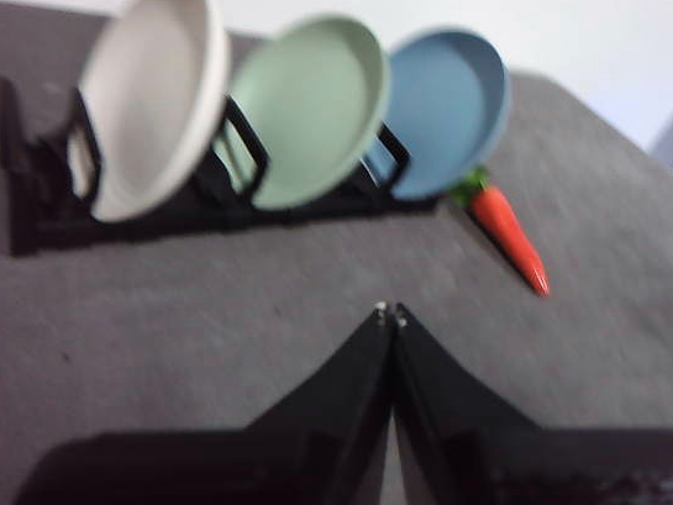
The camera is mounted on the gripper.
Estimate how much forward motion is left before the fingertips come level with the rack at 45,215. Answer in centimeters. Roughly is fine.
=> Close to 27 centimeters.
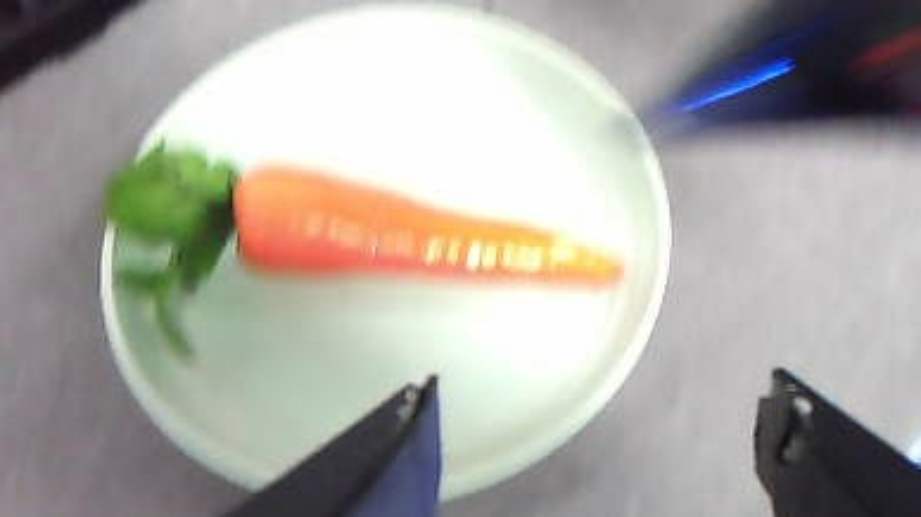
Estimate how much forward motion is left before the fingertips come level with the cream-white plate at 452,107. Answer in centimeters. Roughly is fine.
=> Close to 32 centimeters.
